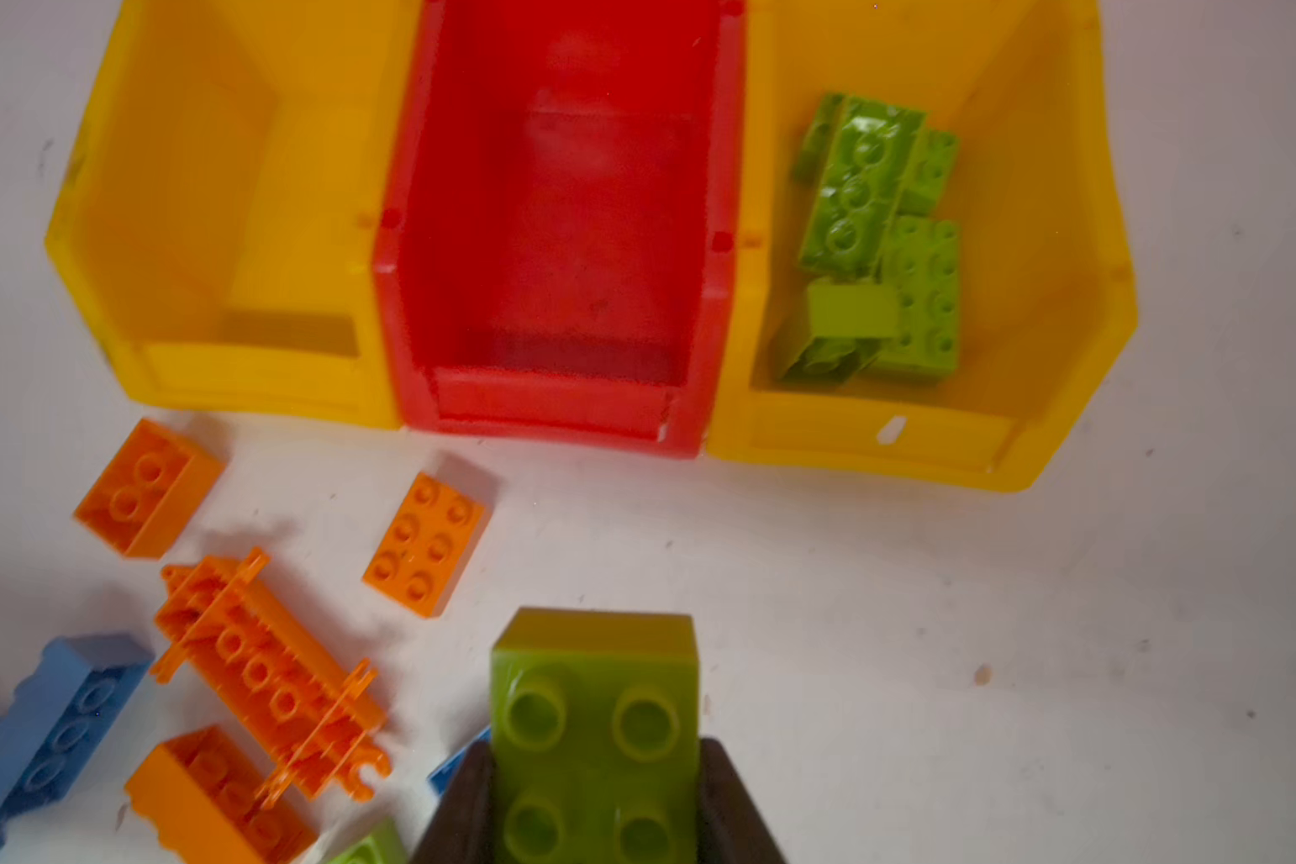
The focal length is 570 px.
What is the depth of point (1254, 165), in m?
0.263
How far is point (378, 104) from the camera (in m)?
0.205
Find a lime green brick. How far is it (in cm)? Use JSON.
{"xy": [593, 678], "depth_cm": 8.2}
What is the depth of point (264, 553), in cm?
24.9
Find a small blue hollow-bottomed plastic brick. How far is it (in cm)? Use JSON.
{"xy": [44, 738], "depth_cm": 21.4}
